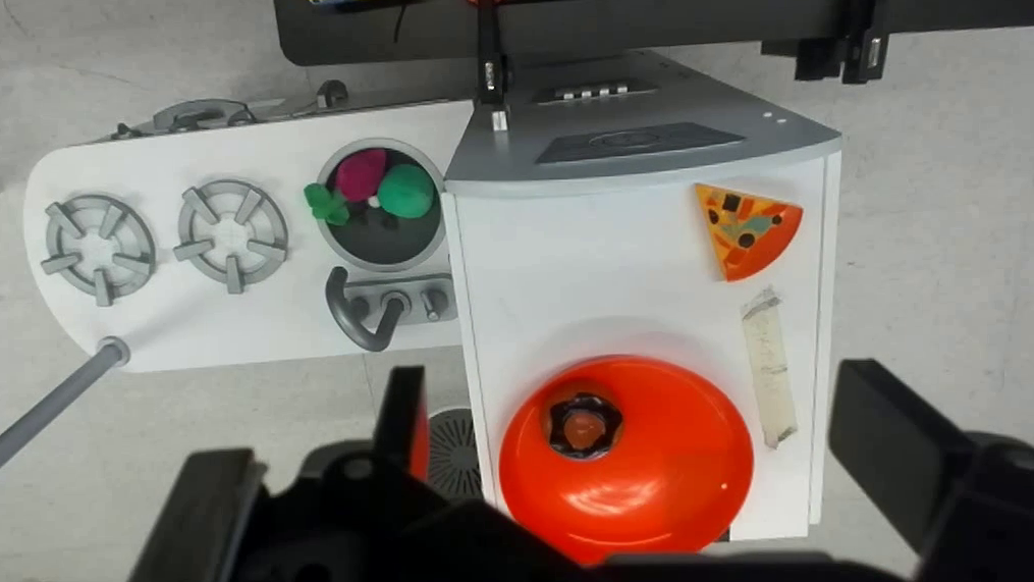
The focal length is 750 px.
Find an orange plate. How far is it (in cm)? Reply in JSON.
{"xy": [661, 473], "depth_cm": 56.8}
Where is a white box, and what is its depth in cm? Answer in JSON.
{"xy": [582, 281], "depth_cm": 51.7}
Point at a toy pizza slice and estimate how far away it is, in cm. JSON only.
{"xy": [749, 233], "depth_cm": 48.3}
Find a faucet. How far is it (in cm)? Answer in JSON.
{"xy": [382, 306], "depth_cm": 92.8}
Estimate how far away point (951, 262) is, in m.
1.35
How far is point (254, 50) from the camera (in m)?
1.26
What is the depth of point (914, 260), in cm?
134.8
